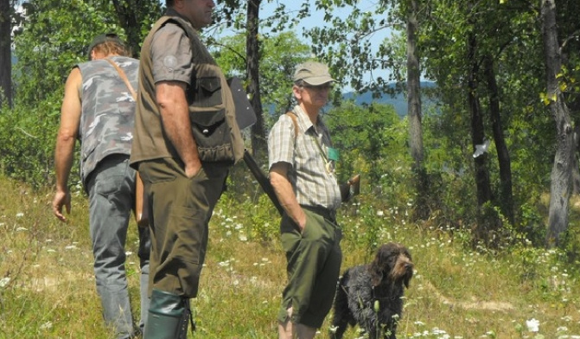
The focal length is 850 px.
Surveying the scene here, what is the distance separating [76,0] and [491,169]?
16.4 meters

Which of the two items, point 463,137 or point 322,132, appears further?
point 463,137

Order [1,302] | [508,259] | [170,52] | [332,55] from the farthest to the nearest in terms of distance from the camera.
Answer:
[332,55] > [508,259] > [1,302] > [170,52]

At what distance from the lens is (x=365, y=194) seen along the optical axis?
15985 mm

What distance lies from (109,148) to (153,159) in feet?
4.70

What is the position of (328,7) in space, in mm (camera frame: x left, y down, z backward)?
(-933, -3890, -20378)

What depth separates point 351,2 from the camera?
20253 millimetres

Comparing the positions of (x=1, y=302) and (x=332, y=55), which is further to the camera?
(x=332, y=55)

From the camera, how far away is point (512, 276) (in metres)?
11.8

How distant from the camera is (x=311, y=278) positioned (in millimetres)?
5193

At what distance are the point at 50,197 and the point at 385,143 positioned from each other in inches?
328

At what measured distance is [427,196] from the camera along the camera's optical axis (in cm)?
1664

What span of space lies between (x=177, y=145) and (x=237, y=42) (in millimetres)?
74402

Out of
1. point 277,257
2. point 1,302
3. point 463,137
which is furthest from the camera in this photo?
point 463,137

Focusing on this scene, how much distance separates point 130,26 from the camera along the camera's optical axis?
17.0 m

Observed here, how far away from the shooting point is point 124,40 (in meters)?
14.5

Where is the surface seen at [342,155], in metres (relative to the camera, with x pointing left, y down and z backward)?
(-1.11, -0.30, -17.89)

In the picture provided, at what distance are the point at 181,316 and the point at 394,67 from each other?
1922cm

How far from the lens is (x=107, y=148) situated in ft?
17.4

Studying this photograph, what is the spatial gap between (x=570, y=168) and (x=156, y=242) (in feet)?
36.5

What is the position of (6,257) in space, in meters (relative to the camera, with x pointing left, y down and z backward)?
(2.30, 0.71, -6.89)

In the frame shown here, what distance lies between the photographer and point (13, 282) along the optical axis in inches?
236
